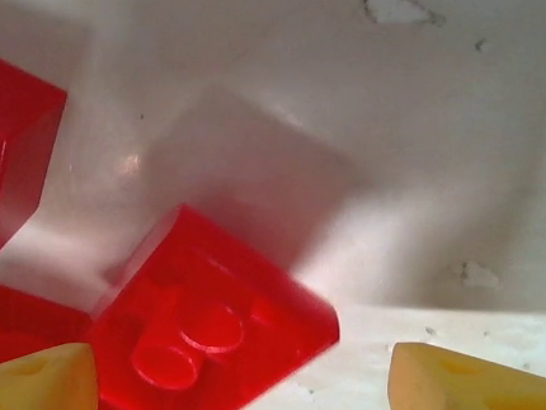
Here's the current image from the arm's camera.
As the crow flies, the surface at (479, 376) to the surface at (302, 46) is 2 inches.
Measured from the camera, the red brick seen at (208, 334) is 3 inches away.
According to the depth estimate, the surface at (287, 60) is 3 inches from the camera.
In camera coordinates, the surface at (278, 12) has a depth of 3 inches.
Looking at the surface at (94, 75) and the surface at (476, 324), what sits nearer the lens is the surface at (94, 75).
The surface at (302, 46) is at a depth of 3 inches.
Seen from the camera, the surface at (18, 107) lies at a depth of 3 inches.
